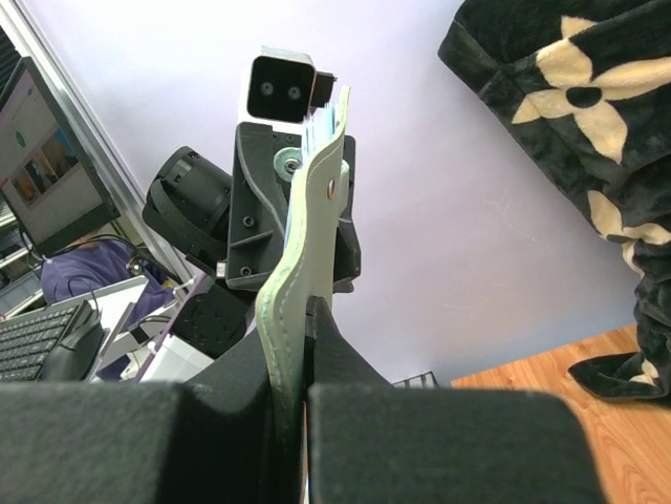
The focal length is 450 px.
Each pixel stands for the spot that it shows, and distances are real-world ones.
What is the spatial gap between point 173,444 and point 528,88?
1.841ft

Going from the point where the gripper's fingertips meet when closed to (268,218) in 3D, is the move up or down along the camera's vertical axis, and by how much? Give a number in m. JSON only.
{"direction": "up", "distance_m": 0.037}

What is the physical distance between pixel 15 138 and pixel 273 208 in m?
0.559

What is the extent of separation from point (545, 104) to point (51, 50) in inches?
25.78

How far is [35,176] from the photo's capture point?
0.614 m

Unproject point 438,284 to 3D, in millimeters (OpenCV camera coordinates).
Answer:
(164, 51, 724)

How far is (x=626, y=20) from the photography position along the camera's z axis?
407mm

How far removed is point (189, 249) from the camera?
356 millimetres

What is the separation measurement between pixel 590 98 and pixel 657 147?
3.09 inches

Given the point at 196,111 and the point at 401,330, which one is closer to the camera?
the point at 196,111

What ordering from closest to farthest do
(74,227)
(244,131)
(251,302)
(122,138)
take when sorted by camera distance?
(244,131), (251,302), (74,227), (122,138)

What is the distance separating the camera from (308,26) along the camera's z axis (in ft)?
1.919

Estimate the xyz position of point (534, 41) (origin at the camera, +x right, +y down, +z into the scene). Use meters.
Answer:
(0.206, -0.218, 0.469)

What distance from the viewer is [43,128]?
54.2cm

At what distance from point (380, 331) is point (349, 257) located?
576mm

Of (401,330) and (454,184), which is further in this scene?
(401,330)

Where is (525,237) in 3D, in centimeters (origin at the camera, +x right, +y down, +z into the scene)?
(28.3, -2.1, 67.9)

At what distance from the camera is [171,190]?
334 mm

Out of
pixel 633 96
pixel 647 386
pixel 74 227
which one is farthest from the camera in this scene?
pixel 74 227

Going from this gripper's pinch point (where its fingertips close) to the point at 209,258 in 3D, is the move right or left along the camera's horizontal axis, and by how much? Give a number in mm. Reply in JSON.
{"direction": "left", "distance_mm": 90}

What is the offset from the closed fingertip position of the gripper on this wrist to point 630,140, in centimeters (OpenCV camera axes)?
(30.4, -13.0, 30.5)

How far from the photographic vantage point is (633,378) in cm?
56.8

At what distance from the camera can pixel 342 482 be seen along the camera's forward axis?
0.097 ft

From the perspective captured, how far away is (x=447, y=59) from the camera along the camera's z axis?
53.8cm

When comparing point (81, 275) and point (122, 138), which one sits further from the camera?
point (81, 275)

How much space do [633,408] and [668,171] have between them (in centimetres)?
29.5

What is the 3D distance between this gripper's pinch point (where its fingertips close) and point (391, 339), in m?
0.646
